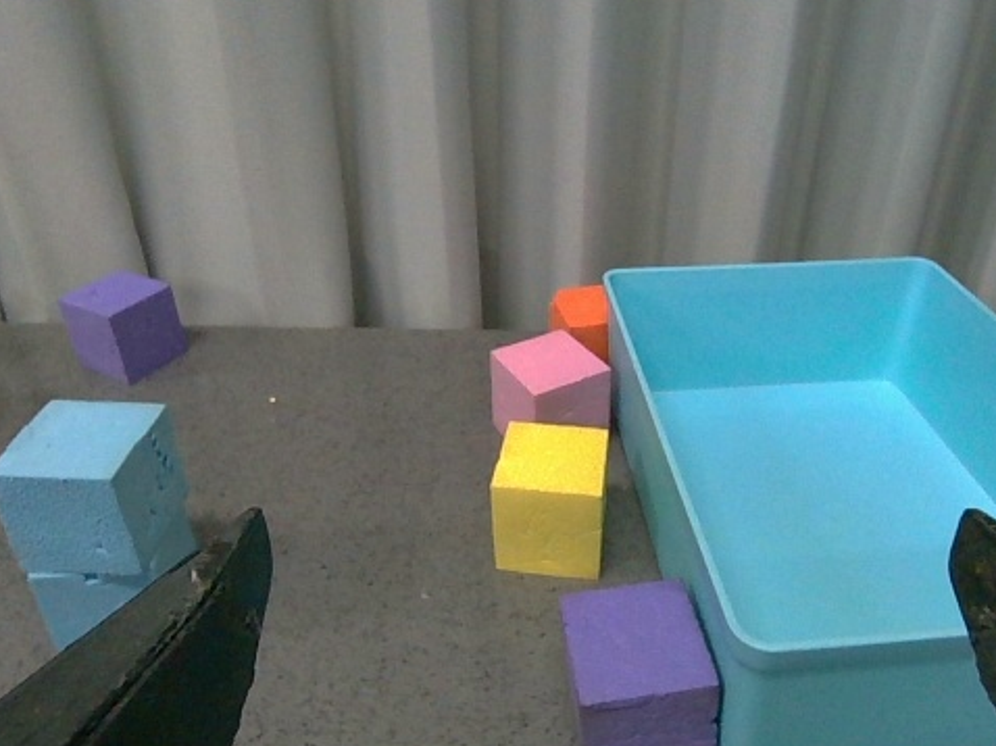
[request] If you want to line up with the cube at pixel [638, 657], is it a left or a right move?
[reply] Right
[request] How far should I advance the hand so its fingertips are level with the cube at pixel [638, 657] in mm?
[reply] 160 mm
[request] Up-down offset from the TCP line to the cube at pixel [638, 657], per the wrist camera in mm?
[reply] 218 mm down
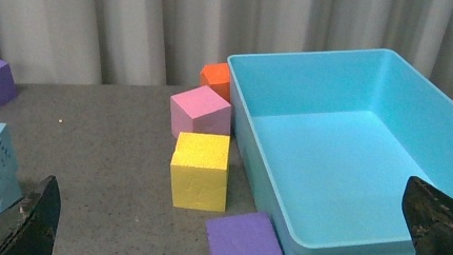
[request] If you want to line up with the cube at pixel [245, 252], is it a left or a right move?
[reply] Right
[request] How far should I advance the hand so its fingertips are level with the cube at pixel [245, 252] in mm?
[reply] 160 mm
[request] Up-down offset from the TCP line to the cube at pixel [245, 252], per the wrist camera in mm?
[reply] 219 mm down
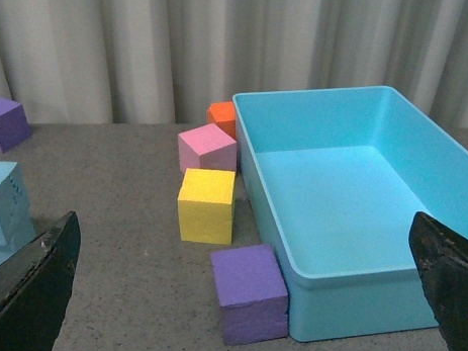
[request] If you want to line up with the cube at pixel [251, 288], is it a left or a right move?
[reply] Right
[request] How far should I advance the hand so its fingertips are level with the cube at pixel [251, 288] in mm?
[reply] 153 mm
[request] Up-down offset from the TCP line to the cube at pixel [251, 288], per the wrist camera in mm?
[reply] 216 mm down
